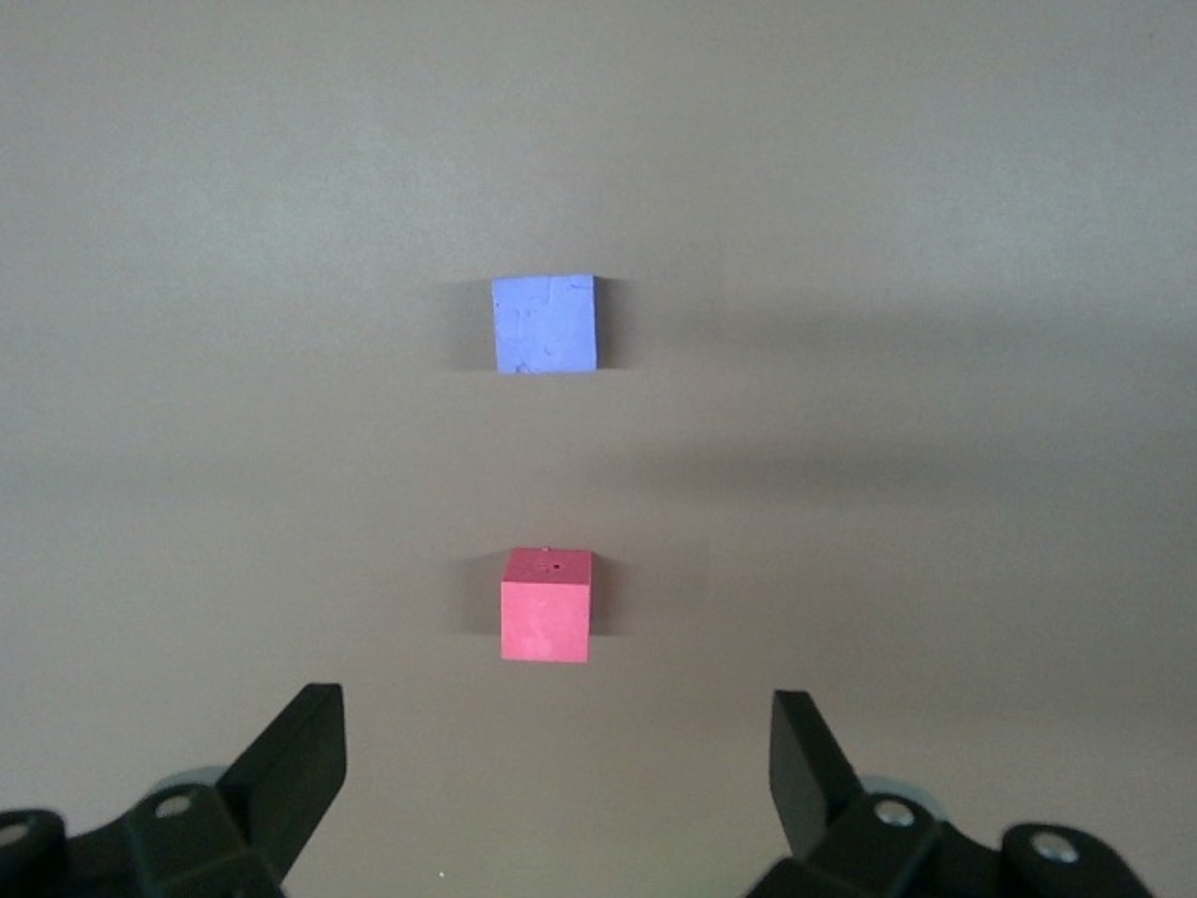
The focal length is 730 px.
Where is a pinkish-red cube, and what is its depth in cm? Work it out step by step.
Location: (547, 580)
Edges: (547, 549), (547, 661)
Span in pixels = 661 - 549 = 112 px
Physical span ~ 8.0 cm
Depth = focal length * physical span / span in pixels = 730 * 8.0 / 112 = 52.1 cm
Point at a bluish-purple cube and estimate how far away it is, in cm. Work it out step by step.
Location: (547, 309)
Edges: (495, 326), (595, 322)
Span in pixels = sqrt((595 - 495)**2 + (326 - 322)**2) = 100 px
Physical span ~ 6.1 cm
Depth = focal length * physical span / span in pixels = 730 * 6.1 / 100 = 44.5 cm
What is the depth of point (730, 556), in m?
0.546
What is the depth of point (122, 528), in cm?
54.3
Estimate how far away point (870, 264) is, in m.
0.492
